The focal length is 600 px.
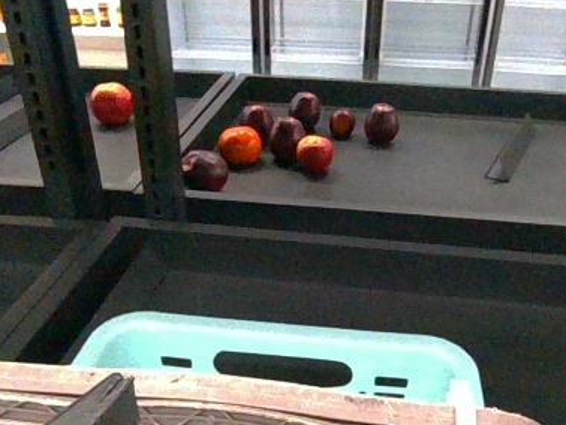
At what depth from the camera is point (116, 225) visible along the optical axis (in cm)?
85.5

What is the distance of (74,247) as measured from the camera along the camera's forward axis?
81.9 centimetres

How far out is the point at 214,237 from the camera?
84.2 cm

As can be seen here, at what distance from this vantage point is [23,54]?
796mm

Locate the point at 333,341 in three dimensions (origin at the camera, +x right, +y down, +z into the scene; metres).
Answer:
(0.033, 0.086, 0.390)

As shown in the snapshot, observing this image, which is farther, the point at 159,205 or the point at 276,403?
the point at 159,205

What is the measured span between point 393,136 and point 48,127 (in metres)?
0.787

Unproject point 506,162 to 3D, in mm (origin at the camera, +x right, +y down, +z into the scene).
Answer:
(481, -107, 1269)

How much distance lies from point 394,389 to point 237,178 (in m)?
0.843

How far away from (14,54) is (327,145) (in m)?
0.604

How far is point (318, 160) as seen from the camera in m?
1.209

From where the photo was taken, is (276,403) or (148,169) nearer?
(276,403)

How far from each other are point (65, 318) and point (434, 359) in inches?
18.86

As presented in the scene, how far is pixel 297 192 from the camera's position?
1145 millimetres

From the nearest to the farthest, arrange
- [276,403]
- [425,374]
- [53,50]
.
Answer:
[276,403] → [425,374] → [53,50]

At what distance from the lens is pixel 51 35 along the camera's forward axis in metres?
0.807

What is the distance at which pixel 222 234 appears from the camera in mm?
841

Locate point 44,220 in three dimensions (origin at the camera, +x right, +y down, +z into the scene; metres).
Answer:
(-0.350, 0.014, 0.903)

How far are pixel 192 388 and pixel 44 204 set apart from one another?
2.599ft

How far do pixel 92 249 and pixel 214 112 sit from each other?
24.40 inches

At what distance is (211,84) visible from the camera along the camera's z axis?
167.2 centimetres

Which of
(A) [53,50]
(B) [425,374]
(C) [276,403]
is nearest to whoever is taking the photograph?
(C) [276,403]

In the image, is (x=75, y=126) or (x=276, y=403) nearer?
(x=276, y=403)
